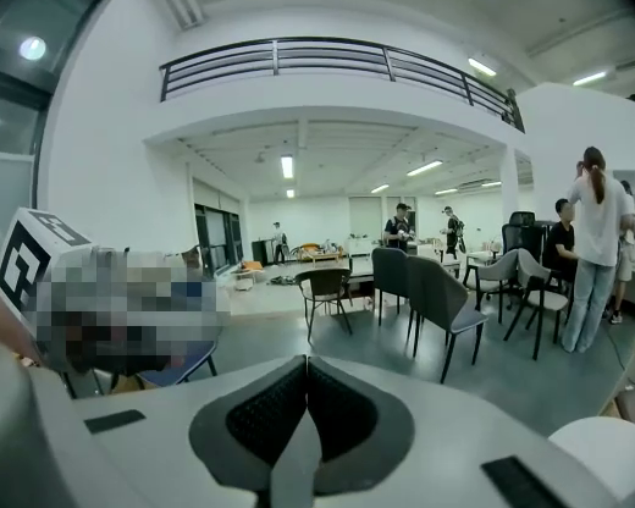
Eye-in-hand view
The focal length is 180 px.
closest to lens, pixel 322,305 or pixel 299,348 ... Pixel 299,348.
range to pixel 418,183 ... 576cm.
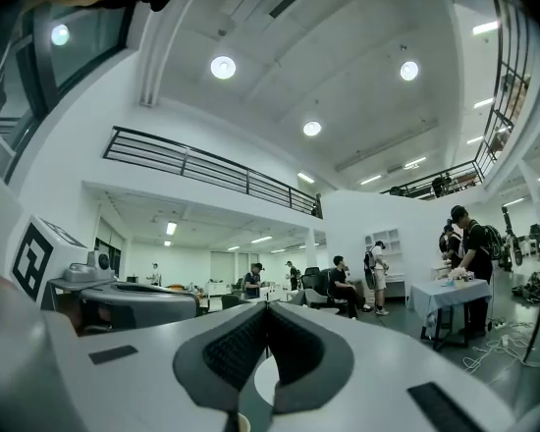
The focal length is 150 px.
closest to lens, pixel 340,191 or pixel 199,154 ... Pixel 199,154.
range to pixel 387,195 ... 382cm.
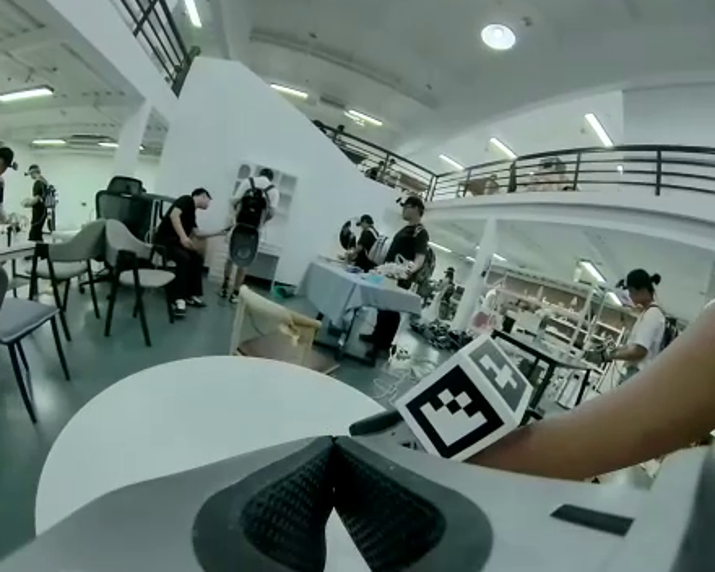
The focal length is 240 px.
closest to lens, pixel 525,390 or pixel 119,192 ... Pixel 525,390.
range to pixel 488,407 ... 14cm.
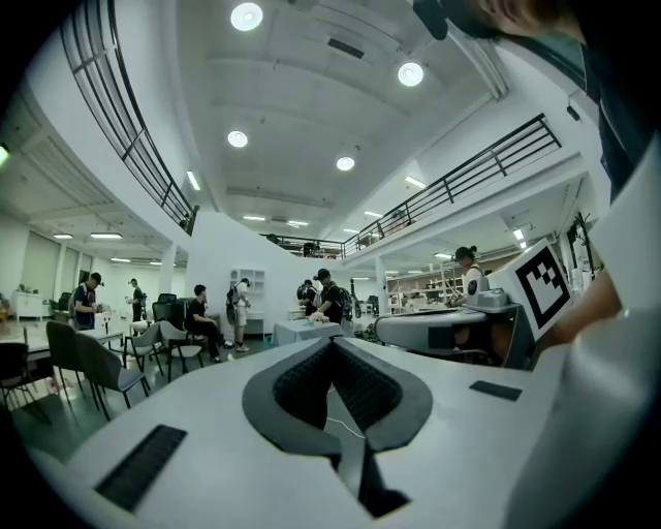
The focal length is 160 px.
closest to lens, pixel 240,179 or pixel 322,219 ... Pixel 240,179.
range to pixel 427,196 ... 390cm.
